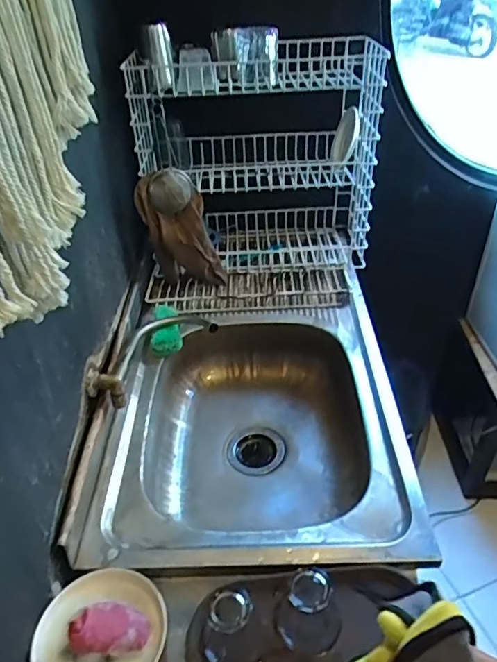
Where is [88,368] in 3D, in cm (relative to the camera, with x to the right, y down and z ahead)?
(-25.3, 5.9, 80.9)

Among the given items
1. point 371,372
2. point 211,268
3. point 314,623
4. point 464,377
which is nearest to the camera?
point 314,623

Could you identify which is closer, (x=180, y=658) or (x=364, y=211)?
(x=180, y=658)

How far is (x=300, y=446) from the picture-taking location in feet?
3.229

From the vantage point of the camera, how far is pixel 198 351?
46.46 inches

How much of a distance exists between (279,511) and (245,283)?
50.5cm

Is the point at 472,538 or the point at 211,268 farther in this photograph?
the point at 472,538

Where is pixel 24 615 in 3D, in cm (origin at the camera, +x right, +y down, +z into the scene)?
(-25.2, 32.1, 57.5)

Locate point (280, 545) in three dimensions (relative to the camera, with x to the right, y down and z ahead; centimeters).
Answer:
(4.4, 29.4, 69.9)

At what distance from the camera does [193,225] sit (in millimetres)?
1065

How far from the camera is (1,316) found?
41.6 cm

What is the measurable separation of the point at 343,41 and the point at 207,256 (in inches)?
20.36

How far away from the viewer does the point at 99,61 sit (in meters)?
0.875

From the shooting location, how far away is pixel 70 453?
72.2 cm

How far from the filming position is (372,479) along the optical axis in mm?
775

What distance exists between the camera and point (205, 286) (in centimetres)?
114.5

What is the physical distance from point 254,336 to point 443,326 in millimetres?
786

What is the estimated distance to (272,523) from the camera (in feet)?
2.880

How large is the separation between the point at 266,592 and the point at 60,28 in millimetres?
689

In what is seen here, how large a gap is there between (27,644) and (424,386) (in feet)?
4.568

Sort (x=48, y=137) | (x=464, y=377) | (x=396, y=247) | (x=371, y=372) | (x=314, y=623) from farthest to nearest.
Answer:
(x=464, y=377), (x=396, y=247), (x=371, y=372), (x=314, y=623), (x=48, y=137)

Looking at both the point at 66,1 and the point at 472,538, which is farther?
the point at 472,538

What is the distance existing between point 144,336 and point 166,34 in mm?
569
